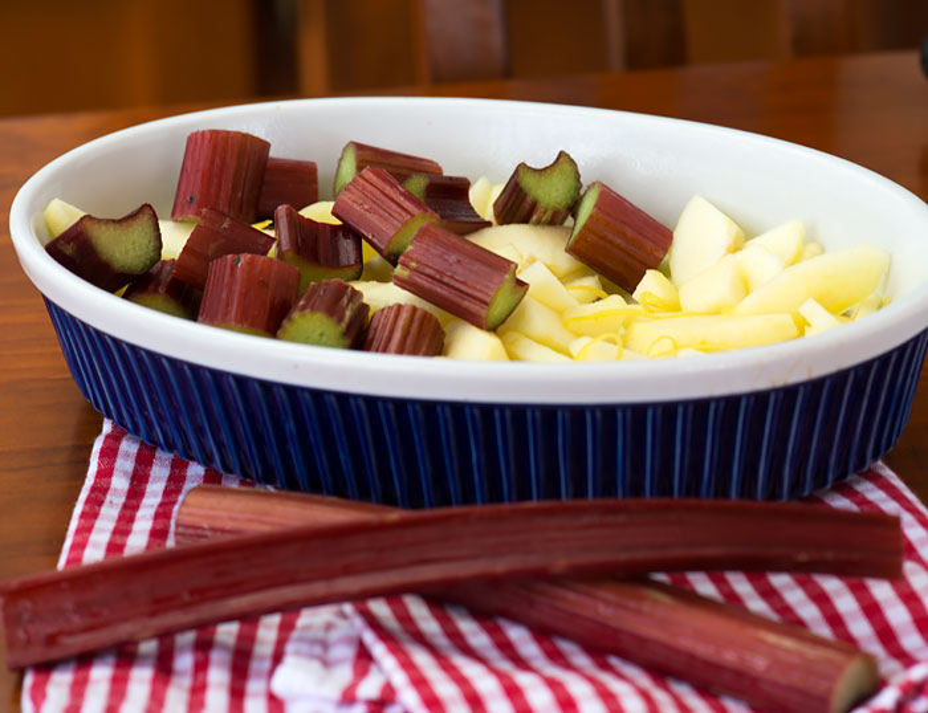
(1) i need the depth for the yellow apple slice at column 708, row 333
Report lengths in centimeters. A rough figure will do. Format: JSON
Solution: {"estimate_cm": 57}
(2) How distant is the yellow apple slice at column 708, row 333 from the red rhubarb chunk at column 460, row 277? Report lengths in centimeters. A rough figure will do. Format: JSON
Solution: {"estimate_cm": 7}
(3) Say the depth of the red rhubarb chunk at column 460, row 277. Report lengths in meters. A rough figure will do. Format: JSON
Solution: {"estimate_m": 0.57}
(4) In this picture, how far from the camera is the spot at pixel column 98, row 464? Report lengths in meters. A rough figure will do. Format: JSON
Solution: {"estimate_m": 0.57}
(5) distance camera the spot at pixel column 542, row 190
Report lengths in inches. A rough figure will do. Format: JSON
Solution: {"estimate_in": 26}
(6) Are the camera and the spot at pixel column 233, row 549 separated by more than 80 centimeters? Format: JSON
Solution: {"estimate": false}
